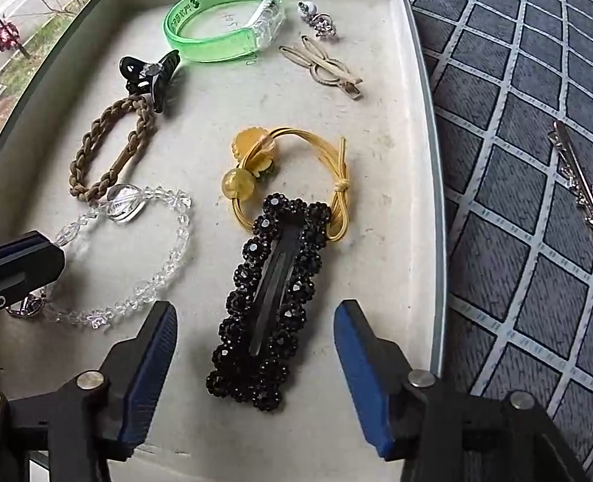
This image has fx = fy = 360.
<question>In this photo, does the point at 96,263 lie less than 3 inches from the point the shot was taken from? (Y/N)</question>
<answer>N.</answer>
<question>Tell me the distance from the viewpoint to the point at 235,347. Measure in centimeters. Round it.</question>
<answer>Around 12 centimeters.</answer>
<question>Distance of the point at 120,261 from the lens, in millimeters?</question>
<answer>Around 144 millimeters.</answer>
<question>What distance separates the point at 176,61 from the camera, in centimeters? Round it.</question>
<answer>Around 18 centimeters.</answer>
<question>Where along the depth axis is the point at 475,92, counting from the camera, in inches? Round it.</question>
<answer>Around 7 inches.</answer>
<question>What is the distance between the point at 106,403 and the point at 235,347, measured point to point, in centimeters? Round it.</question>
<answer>Around 6 centimeters.</answer>
